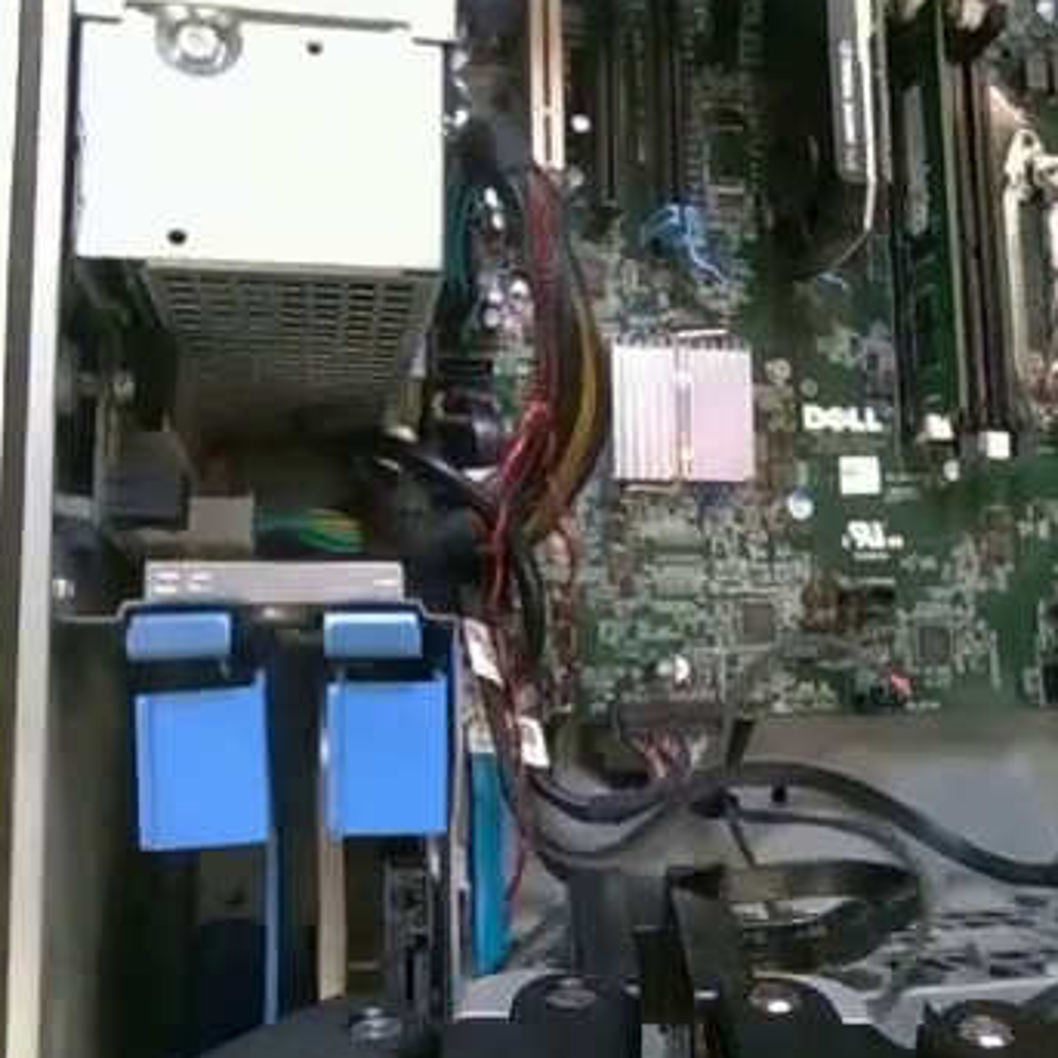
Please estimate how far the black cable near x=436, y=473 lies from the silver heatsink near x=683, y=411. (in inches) 4.4 in
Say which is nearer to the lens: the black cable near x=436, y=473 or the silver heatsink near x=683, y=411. the black cable
